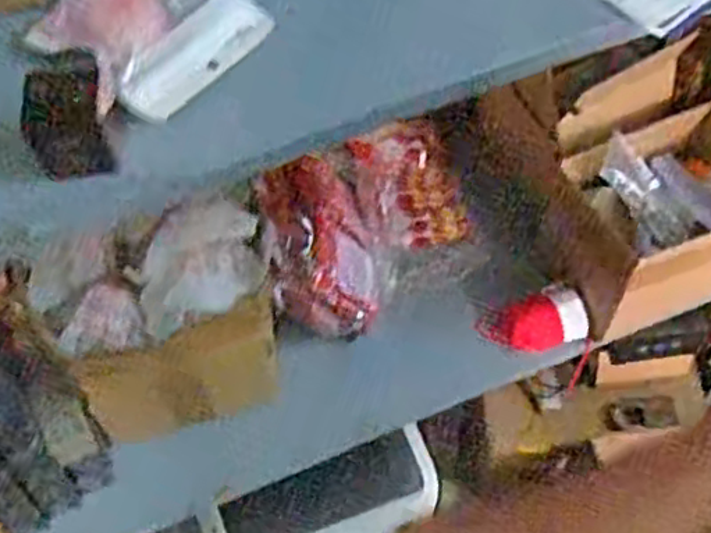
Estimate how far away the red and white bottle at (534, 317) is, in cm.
106.5
